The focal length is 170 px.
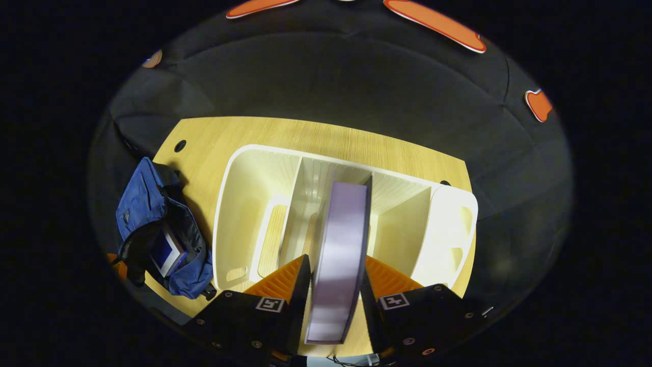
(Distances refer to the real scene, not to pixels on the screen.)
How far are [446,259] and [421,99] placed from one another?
33.3cm

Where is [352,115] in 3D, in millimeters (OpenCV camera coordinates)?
(62, -197, 351)

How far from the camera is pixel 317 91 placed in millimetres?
284

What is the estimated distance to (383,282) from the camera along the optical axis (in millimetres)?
90

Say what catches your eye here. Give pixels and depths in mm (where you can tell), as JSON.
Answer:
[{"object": "schoolbag", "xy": [135, 204]}, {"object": "white bookshelf", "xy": [244, 214], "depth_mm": 244}]

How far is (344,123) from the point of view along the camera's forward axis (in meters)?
0.390

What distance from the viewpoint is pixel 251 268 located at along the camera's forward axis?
27.4cm

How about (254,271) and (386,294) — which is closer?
(386,294)

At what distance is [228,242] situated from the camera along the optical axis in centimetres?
20.0

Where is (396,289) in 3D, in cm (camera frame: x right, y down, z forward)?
(4.5, 7.4, 7.8)

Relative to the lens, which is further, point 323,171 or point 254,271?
point 254,271

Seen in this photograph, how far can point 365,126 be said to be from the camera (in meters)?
0.388

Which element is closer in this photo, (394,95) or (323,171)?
(323,171)

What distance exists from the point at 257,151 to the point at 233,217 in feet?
0.386

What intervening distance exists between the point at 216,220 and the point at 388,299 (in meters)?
0.204

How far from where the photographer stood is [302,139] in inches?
15.52

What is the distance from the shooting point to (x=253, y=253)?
286mm

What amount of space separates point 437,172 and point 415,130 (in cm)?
15.7
